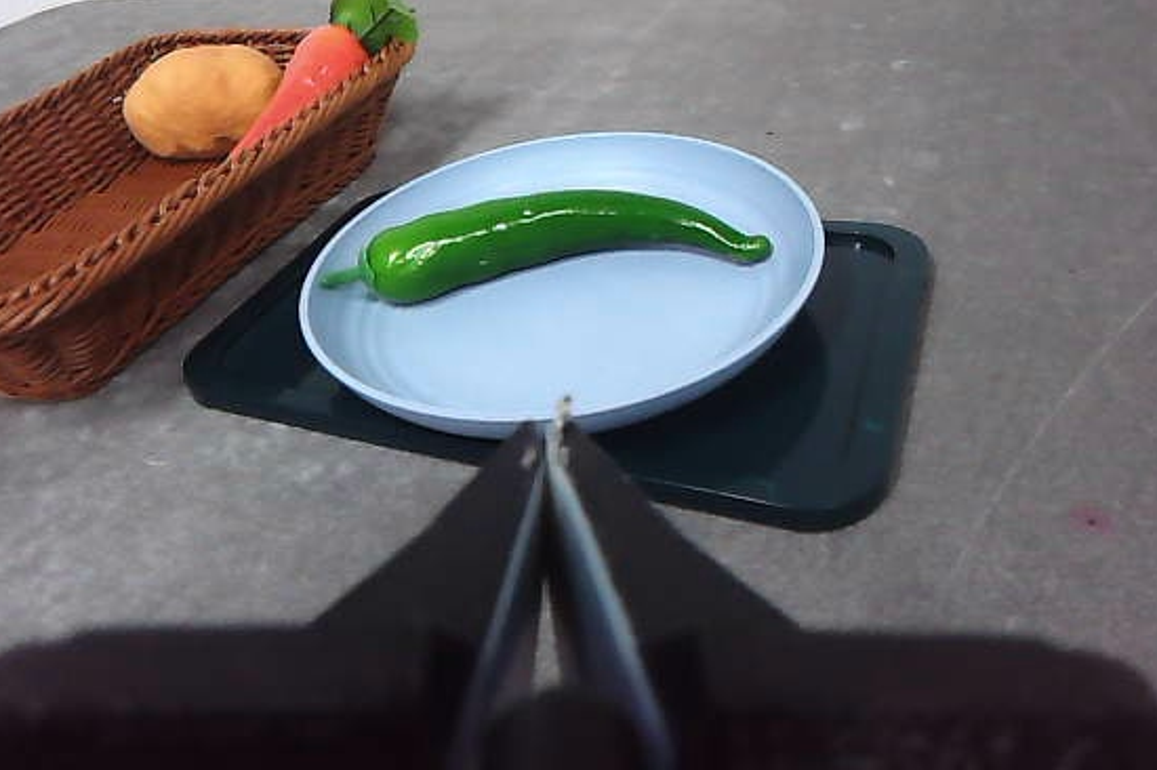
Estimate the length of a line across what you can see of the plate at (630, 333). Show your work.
True span ≈ 19.1 cm
Edge pixels: (298, 306), (820, 263)
Span in the image = √((820 − 298)² + (306 − 263)²) = 524 px
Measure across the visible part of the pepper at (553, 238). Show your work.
True span ≈ 14.7 cm
Edge pixels: (358, 261), (720, 219)
Span in the image = √((720 − 358)² + (261 − 219)²) = 364 px
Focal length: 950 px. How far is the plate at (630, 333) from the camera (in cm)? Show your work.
Distance from the camera = focal length × true span / span in the image = 950 × 19.1 / 524 = 34.6 cm
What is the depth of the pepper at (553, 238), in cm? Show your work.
Distance from the camera = focal length × true span / span in the image = 950 × 14.7 / 364 = 38.4 cm
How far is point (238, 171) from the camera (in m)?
0.399
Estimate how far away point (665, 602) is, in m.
0.083
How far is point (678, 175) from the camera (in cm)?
42.0
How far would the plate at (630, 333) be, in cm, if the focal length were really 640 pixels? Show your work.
Distance from the camera = focal length × true span / span in the image = 640 × 19.1 / 524 = 23.3 cm
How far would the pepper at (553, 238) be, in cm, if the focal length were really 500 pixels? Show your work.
Distance from the camera = focal length × true span / span in the image = 500 × 14.7 / 364 = 20.2 cm
